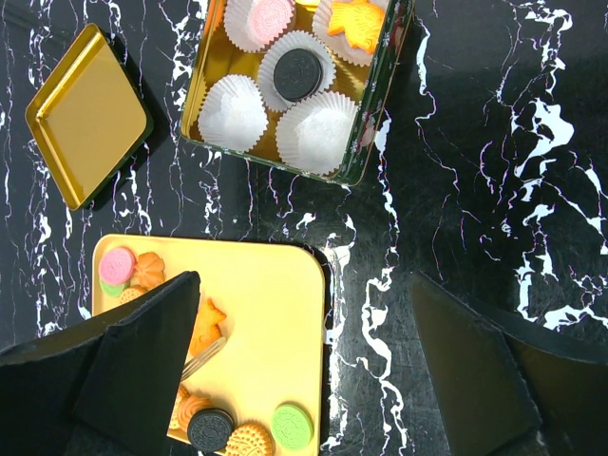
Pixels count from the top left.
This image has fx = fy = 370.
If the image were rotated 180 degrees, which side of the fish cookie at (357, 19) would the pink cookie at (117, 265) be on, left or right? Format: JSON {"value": "right"}
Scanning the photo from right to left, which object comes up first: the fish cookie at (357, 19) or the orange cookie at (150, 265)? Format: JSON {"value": "the fish cookie"}
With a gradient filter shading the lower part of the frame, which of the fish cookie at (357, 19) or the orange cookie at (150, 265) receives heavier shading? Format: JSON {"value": "the orange cookie"}
